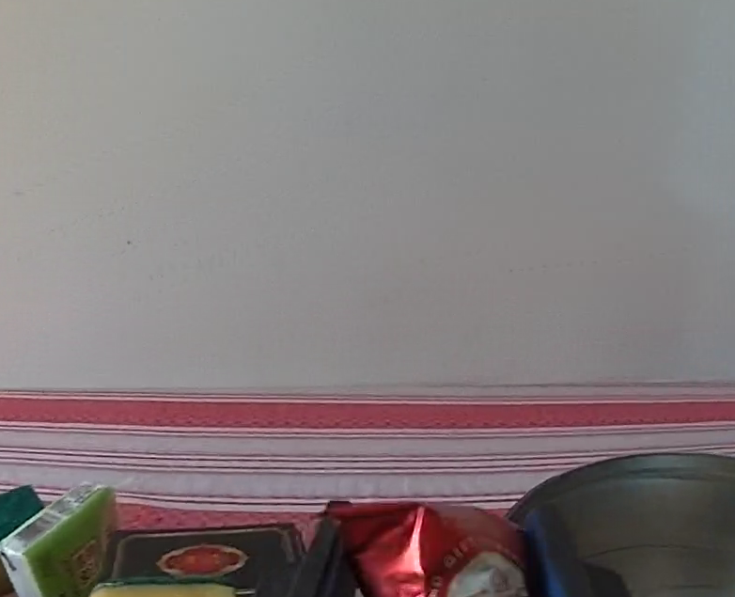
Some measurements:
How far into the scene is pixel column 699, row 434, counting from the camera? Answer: 45.8 centimetres.
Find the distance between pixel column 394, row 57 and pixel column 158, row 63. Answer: 20.2 centimetres.
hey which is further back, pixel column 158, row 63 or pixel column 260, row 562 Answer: Pixel column 158, row 63.
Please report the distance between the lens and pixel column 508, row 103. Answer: 49.1 centimetres.
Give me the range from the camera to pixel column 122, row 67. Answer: 44.0 centimetres.
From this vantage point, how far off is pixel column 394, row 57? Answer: 47.0 centimetres.
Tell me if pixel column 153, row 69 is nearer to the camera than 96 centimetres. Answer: Yes.
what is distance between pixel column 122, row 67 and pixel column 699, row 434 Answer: 61.3 centimetres.
